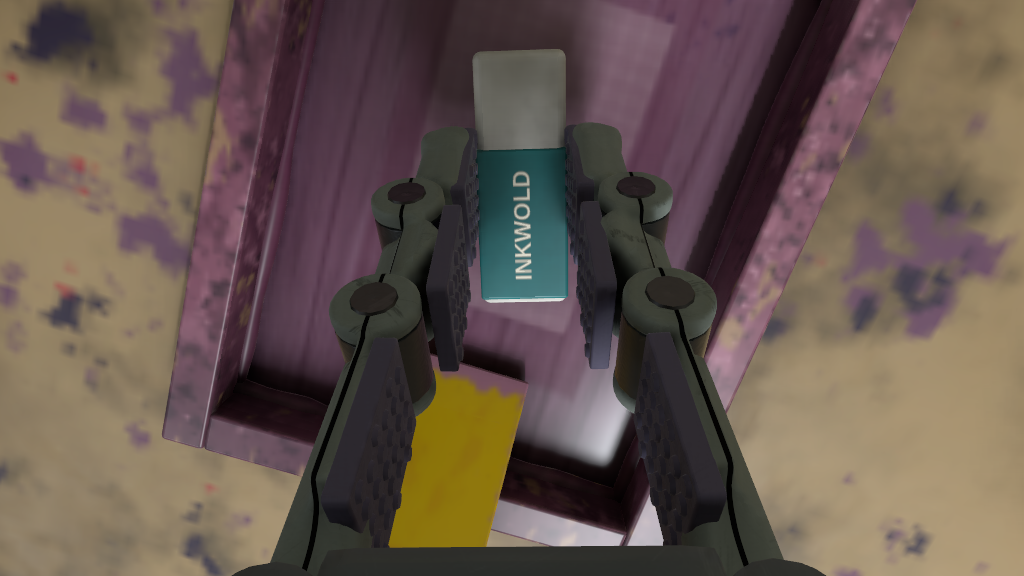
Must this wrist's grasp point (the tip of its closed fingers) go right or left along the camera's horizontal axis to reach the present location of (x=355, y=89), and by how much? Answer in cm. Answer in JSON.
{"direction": "left", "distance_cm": 4.7}

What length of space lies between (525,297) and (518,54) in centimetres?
5.9

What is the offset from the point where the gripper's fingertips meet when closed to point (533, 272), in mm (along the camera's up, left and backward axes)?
(-15, -3, -15)

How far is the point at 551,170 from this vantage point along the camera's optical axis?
0.146 meters

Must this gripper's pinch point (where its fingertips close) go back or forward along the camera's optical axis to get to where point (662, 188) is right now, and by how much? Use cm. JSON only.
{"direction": "back", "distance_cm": 1.9}

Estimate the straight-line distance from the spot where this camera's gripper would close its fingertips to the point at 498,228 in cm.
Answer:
1.4

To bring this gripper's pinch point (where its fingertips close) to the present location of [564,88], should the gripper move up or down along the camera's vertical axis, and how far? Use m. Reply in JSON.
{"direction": "up", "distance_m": 0.028}

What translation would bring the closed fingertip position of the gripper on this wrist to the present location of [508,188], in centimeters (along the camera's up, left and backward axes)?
(0.5, 0.3, -0.9)

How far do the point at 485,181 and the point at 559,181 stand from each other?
1.8cm

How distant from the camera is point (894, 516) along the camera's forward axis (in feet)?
0.684

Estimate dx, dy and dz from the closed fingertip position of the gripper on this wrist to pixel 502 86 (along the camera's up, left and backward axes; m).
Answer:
(0.028, 0.005, -0.003)

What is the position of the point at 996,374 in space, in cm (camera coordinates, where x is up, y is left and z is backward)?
(-2.8, -15.7, -19.3)

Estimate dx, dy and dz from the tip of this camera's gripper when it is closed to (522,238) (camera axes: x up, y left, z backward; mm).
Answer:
(-7, 0, -12)

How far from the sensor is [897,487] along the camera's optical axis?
20.5 cm

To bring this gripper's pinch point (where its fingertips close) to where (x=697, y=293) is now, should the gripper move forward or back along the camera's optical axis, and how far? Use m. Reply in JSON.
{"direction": "back", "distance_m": 0.043}

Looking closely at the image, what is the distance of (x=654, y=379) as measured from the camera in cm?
8.6

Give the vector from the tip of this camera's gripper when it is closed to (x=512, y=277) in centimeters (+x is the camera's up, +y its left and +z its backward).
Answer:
(-1.6, 0.2, -1.5)

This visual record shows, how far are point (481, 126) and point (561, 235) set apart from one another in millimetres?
33

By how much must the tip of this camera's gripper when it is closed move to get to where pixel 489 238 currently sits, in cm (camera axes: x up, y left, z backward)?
(-0.7, 0.8, -1.3)

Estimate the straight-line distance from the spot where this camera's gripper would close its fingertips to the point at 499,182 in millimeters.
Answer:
12
